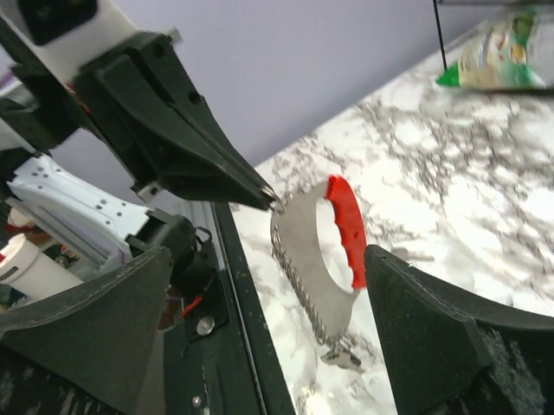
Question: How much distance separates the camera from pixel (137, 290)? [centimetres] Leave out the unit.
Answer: 11.5

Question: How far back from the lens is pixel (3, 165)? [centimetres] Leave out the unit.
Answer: 45.2

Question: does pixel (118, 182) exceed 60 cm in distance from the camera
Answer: yes

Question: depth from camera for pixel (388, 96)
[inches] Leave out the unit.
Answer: 27.7

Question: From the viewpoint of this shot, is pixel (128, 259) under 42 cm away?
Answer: no

